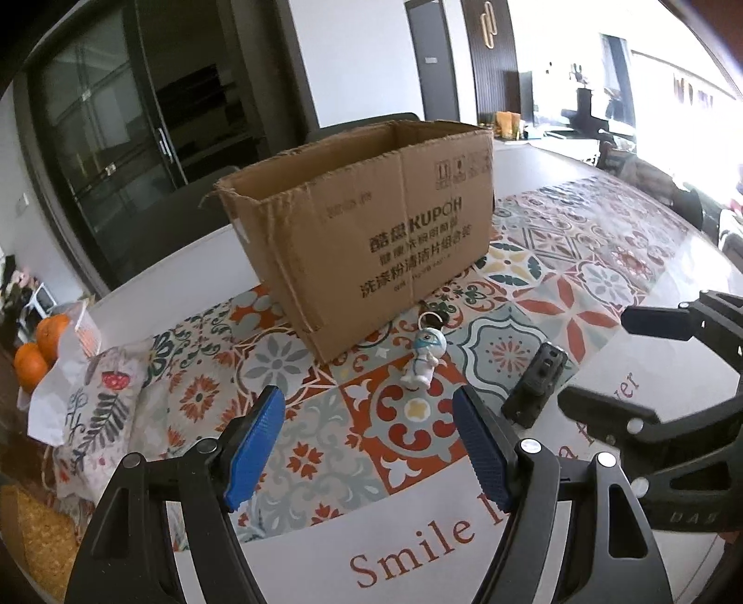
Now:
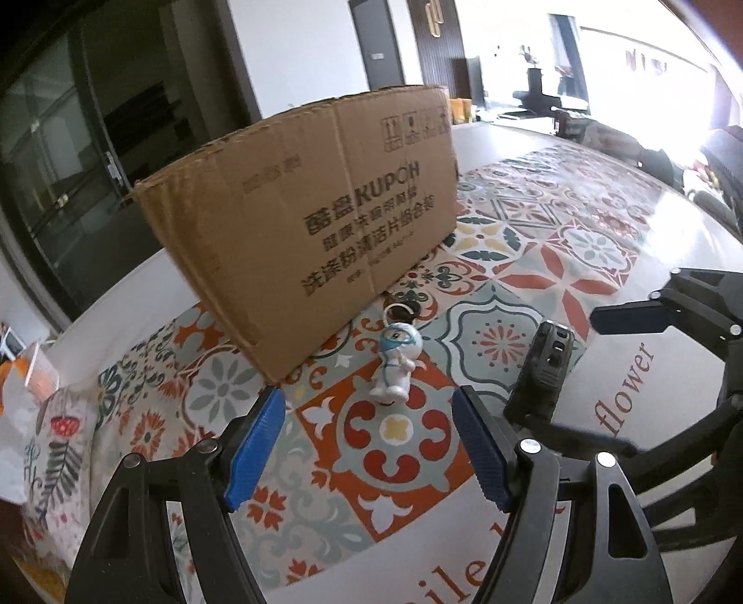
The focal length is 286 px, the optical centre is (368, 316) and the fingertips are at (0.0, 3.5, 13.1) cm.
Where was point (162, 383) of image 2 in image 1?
[217, 352]
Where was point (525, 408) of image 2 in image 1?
[518, 407]
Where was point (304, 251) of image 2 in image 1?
[365, 264]
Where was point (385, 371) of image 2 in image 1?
[415, 364]
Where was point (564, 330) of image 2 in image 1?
[559, 351]
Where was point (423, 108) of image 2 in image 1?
[471, 152]
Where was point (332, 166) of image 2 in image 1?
[394, 200]
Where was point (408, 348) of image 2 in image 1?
[435, 348]
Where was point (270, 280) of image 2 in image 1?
[337, 283]
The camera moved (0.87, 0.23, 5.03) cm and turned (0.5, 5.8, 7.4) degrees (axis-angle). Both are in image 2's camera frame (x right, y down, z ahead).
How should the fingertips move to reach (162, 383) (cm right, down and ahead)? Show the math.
Same point in image 1: (217, 352)
Lens distortion: too large to triangulate
Estimated depth: about 21.6 cm
Right of the camera: about -19.6 cm
Down from the camera: about 6.4 cm
Offset = (right, down, depth) - fingertips = (-19.6, 6.4, 21.6) - (0.0, 3.5, 13.1) = (-19.6, 2.9, 8.5) cm
Between the fingers? no
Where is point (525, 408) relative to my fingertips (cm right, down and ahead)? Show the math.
Same point in image 1: (518, 407)
Lens distortion: too large to triangulate
Estimated depth: about 13.0 cm
Right of the camera: about 8.4 cm
Down from the camera: about 4.9 cm
Offset = (right, down, depth) - fingertips = (8.4, 4.9, 13.0) - (0.0, 3.5, 13.1) = (8.4, 1.4, -0.1) cm
Between the fingers? no
